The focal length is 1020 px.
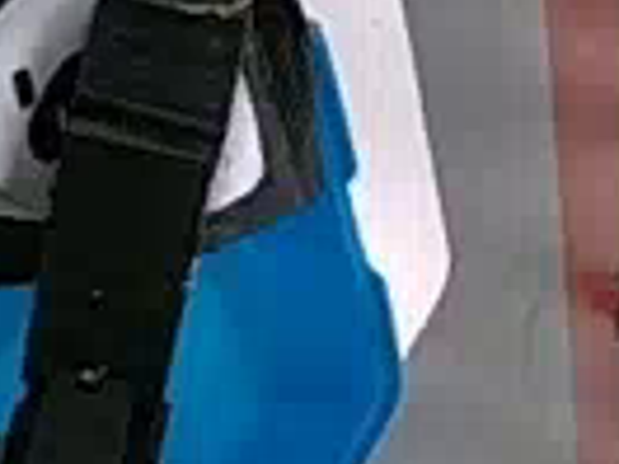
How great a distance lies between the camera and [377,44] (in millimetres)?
667

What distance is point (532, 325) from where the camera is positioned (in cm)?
375.9

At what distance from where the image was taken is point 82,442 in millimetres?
174

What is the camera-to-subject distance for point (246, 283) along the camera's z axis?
59.5 centimetres

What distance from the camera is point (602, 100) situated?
375.5 cm

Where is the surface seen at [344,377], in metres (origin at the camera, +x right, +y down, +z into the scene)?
(0.021, 0.087, 0.628)

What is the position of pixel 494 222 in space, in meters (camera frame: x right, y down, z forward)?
(0.576, -0.035, 3.184)

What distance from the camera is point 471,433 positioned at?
3.516m

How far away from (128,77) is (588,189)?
391.0 centimetres

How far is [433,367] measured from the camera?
3072 millimetres

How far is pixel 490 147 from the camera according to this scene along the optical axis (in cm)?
297.2

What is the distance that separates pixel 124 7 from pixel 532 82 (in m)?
3.085

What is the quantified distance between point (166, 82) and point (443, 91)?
2.511 m

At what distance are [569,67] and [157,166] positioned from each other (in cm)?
339.1

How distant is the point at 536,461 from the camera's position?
435.8cm

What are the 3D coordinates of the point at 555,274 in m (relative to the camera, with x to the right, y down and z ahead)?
(0.922, 0.151, 3.852)
